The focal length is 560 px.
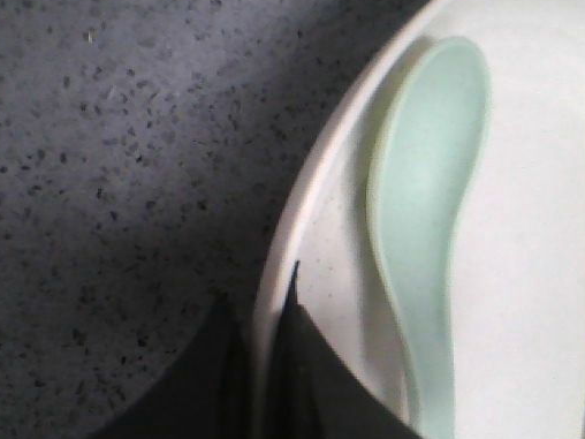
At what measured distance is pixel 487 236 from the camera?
0.610ft

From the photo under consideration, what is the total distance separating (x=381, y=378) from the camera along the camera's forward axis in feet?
0.55

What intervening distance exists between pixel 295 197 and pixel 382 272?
49 millimetres

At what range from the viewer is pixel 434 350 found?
6.93 inches

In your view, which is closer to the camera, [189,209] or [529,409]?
[189,209]

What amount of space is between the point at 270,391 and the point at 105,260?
0.195 feet

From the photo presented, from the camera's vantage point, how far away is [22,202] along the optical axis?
0.14 m

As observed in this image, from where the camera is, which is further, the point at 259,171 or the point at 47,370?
the point at 259,171

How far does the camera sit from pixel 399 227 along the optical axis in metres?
0.16

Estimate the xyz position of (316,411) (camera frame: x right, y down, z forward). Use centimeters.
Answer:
(0.3, 2.7, 7.9)

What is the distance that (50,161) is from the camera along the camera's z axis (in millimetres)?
140

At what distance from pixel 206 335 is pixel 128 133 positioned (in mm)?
69

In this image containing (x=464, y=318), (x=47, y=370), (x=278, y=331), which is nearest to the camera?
(x=278, y=331)

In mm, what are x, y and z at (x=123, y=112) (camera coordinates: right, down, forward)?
(-45, -28, 148)

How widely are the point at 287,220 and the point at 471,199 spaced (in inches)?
3.24

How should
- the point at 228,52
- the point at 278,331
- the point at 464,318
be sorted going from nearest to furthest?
the point at 278,331 → the point at 228,52 → the point at 464,318

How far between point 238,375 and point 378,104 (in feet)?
0.27

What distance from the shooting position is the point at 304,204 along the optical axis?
12.2 centimetres

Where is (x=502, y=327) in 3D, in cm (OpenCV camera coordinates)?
(6.9, 3.6, 19.1)

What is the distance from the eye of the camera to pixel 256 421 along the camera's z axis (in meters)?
0.11

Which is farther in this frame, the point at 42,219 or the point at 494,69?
the point at 494,69

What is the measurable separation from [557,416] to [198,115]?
16.3 cm

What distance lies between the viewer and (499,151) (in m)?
0.18
